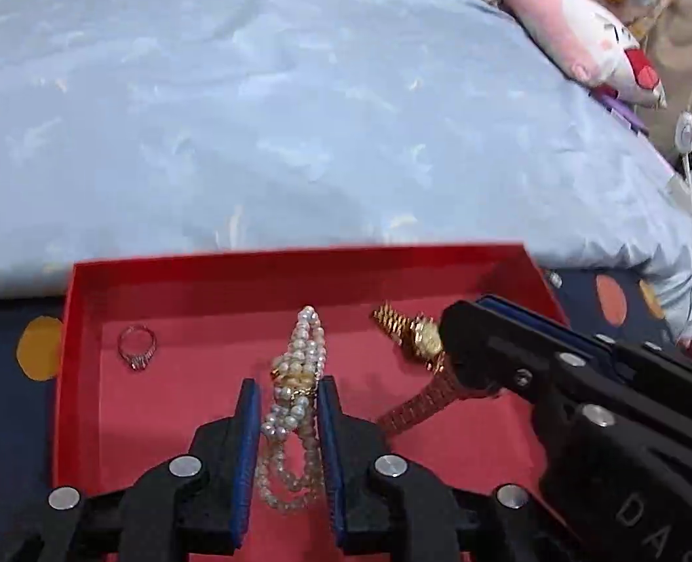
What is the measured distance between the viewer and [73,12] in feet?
1.037

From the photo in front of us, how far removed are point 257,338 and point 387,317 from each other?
72 mm

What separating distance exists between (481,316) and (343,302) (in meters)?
0.111

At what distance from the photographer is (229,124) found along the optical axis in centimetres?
24.0

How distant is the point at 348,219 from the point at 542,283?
116 millimetres

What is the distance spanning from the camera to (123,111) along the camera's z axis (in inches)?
8.81

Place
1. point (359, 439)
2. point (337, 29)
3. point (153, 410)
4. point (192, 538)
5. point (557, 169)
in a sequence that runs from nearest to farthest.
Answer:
point (192, 538)
point (359, 439)
point (153, 410)
point (557, 169)
point (337, 29)

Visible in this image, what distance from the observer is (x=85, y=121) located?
20.9 centimetres

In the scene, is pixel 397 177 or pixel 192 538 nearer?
pixel 192 538

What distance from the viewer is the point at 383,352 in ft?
0.699

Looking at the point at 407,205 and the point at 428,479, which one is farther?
the point at 407,205

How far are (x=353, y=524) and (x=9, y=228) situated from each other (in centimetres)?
20.8

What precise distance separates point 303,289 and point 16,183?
0.585 ft

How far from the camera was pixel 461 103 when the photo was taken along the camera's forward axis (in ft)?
1.189

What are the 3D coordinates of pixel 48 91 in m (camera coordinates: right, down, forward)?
(-0.219, -0.148, 0.219)

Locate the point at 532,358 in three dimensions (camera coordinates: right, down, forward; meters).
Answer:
(0.049, 0.020, 0.095)

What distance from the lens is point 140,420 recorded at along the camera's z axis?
0.516 feet

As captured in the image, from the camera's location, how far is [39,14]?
1.002 ft

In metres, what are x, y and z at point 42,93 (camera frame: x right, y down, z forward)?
(-0.221, -0.145, 0.215)

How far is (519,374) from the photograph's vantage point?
0.094 meters

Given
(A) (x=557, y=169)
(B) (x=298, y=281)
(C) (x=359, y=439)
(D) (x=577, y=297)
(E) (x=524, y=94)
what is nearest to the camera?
(C) (x=359, y=439)

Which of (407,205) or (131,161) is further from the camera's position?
(407,205)

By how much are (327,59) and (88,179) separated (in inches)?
9.91
